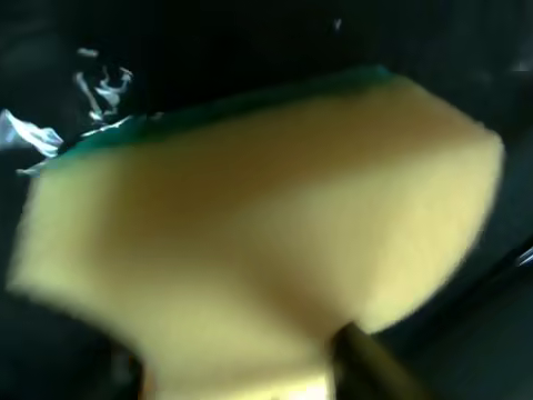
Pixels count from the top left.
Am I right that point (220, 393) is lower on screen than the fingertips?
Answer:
Yes.
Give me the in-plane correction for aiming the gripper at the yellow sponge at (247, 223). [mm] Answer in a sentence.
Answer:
Relative to where the gripper currently aims, the yellow sponge at (247, 223) lies 3 mm to the right and 40 mm up.
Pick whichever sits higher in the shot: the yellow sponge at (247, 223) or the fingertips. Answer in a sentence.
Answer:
In the shot, the yellow sponge at (247, 223) appears higher than the fingertips.
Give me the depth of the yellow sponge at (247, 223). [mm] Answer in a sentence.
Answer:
The estimated depth of the yellow sponge at (247, 223) from the camera is 66 mm.
